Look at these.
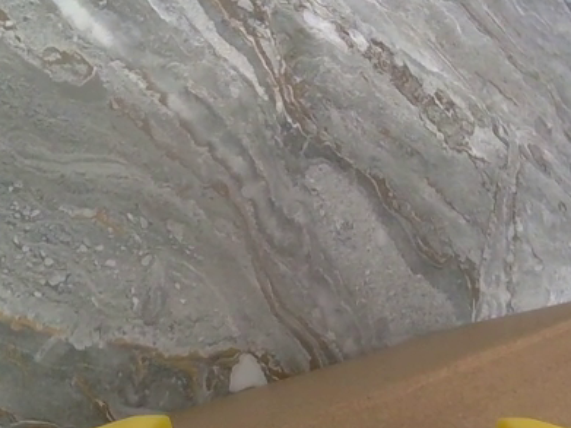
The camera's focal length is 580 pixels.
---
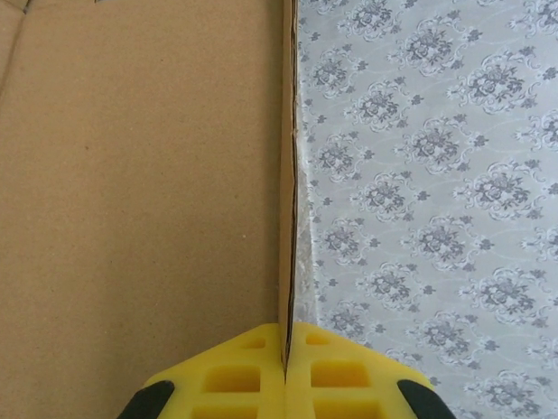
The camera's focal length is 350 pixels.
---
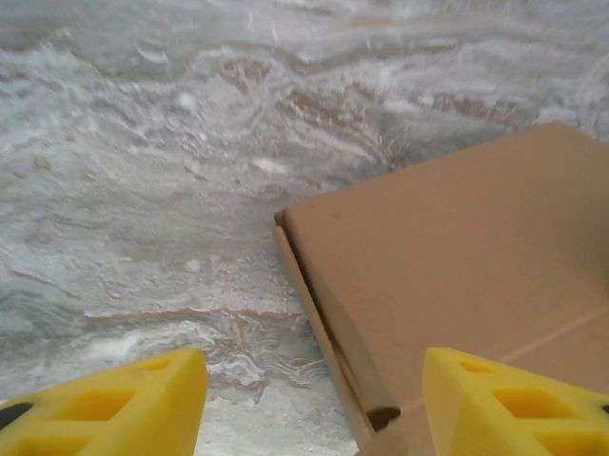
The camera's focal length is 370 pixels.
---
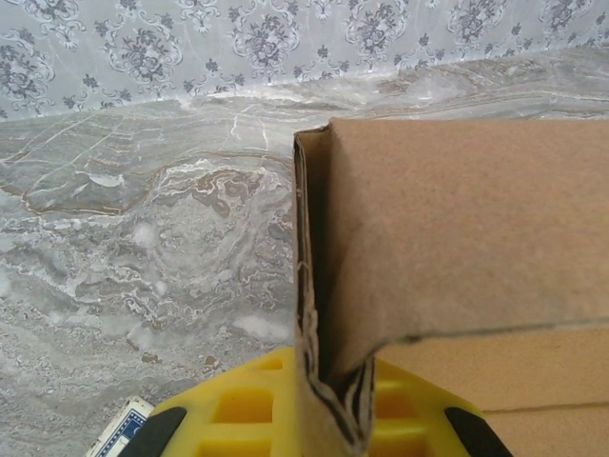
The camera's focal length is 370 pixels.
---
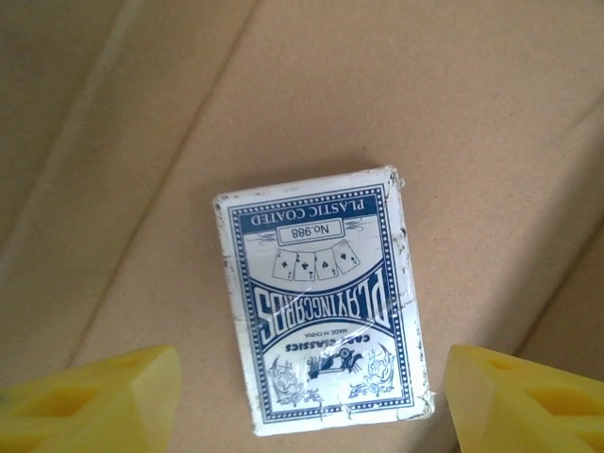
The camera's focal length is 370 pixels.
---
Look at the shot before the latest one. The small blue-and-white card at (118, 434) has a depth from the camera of 16.7 cm.
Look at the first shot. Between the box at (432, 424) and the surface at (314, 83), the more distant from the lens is the surface at (314, 83).
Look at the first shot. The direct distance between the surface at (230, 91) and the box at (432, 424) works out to 23.1 cm.
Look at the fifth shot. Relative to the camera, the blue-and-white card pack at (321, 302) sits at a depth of 12.9 cm.
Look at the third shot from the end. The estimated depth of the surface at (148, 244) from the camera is 30.7 cm.
